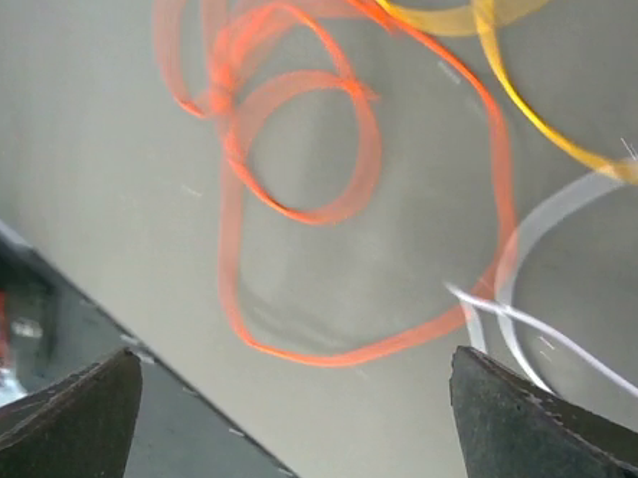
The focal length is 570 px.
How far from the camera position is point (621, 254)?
0.170 meters

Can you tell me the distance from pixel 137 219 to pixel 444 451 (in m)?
0.202

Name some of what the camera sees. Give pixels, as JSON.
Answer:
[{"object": "white cable", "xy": [576, 346]}]

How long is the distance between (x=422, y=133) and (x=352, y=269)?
0.200 feet

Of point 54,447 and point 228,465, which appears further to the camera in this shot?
point 228,465

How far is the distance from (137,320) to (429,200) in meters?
0.199

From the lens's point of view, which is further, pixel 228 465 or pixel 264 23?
pixel 228 465

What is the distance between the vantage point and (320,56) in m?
0.227

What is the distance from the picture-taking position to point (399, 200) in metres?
0.213

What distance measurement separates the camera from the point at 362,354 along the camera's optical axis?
0.232 metres

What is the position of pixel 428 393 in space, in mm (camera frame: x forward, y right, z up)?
(215, 42, -60)

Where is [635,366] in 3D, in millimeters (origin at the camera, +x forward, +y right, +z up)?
(171, 97, -39)

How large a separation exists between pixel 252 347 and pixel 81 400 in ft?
0.552

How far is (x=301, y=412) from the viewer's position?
257mm

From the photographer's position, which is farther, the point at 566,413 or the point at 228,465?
the point at 228,465

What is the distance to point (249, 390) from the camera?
0.276 metres

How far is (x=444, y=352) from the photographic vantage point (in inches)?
8.24

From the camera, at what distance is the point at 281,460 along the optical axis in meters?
0.268
